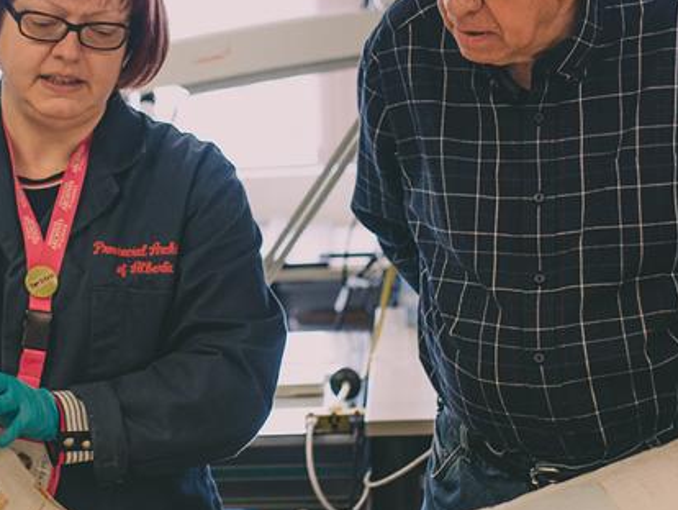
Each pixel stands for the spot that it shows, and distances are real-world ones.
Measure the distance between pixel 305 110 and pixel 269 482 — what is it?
4021 mm

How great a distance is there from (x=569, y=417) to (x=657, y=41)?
383 mm

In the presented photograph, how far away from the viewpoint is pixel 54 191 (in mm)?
1436

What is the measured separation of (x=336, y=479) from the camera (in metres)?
2.36

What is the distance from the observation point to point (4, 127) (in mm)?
1447

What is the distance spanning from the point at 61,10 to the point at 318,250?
11.3ft

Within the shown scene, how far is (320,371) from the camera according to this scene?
2856 millimetres

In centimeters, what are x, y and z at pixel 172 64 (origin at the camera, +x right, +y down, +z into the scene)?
(-26, -30, 242)

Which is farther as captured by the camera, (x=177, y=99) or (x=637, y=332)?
(x=177, y=99)

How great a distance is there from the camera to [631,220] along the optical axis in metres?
1.56

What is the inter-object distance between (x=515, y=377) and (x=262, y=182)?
4496 mm

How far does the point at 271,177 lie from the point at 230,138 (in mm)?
361

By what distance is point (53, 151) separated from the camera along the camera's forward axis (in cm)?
144

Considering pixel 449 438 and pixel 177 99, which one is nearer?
pixel 449 438

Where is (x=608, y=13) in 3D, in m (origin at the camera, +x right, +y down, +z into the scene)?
(0.27, -0.24, 1.60)

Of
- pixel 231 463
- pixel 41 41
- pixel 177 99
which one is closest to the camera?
pixel 41 41

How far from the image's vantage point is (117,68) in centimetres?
142

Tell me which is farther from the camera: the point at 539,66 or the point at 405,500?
the point at 405,500

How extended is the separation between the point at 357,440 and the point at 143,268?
3.33 ft

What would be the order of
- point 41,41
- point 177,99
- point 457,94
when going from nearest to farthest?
1. point 41,41
2. point 457,94
3. point 177,99

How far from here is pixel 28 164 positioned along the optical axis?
144 centimetres

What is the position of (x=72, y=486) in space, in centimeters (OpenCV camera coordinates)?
(-24, 21, 139)

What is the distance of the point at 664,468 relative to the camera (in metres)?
1.16
